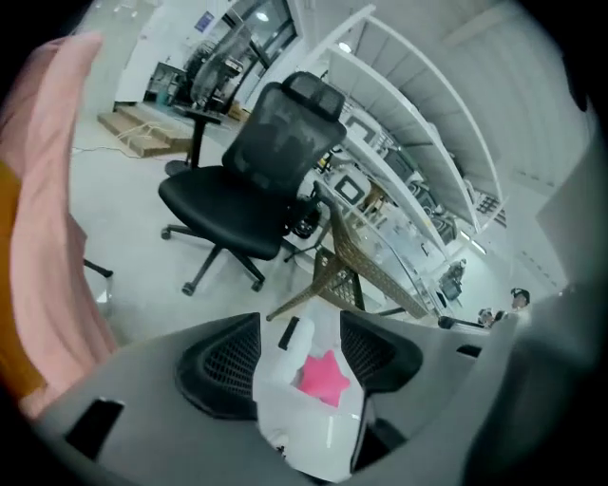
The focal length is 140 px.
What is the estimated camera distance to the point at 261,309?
0.770m

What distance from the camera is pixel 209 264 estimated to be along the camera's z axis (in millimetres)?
636

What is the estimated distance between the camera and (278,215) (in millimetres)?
639

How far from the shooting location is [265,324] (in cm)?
71.7

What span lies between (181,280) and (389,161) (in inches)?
58.86

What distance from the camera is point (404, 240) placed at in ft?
4.112

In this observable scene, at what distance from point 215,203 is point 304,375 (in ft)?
2.803

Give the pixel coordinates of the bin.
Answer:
(313, 445)

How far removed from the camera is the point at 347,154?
4.077 feet

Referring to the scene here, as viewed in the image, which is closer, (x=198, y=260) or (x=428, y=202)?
(x=198, y=260)

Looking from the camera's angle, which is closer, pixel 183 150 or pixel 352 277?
pixel 352 277

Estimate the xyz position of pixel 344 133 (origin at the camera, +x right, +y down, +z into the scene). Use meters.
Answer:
(0.235, -0.607, 0.648)

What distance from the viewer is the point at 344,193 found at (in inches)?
40.53

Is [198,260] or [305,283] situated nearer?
[198,260]

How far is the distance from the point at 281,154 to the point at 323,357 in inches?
44.87

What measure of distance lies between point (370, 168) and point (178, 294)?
5.748 feet

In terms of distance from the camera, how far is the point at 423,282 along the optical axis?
3.480ft

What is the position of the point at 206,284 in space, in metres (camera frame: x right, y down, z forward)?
(-0.504, 0.214, 0.667)
